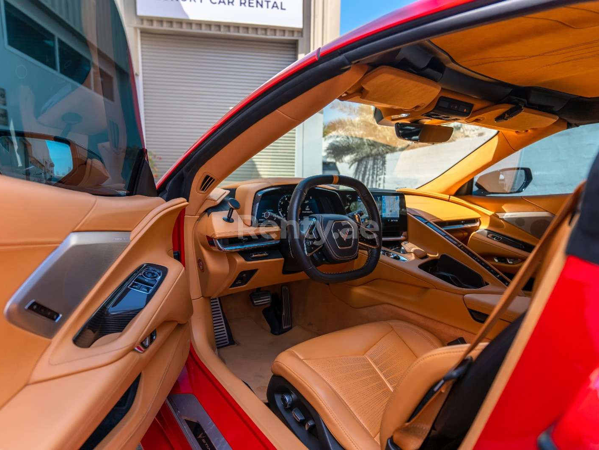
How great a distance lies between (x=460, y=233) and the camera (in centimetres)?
299

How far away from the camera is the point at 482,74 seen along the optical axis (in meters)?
1.29

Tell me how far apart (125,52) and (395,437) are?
1384mm

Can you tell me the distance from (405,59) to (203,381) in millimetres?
1471

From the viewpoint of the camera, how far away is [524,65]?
1.19 meters

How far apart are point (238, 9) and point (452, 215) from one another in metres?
6.15

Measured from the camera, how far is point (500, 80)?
4.47 feet

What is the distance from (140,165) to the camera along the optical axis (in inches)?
50.7

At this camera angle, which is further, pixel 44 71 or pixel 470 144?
pixel 470 144

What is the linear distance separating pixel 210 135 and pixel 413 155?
4647 mm

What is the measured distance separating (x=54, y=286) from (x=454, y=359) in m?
0.93

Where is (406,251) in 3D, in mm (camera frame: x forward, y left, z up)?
(2277, -712, -173)

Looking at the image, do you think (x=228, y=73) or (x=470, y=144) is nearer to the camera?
(x=470, y=144)

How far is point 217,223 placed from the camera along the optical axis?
1.76m

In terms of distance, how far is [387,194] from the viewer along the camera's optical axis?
2.70 metres

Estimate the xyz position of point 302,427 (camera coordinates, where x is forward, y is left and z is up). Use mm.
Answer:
(1172, -12, -685)

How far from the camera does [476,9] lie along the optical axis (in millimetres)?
639

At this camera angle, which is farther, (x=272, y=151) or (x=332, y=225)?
(x=272, y=151)

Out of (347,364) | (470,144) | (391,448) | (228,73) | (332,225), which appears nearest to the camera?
(391,448)

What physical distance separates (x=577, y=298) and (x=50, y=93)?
1161mm

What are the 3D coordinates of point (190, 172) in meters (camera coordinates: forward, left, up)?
(1.50, 0.46, 0.22)

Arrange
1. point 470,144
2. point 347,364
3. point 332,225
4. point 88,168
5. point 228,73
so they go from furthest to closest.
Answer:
point 228,73, point 470,144, point 332,225, point 347,364, point 88,168

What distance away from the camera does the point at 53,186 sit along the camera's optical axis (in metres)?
0.88
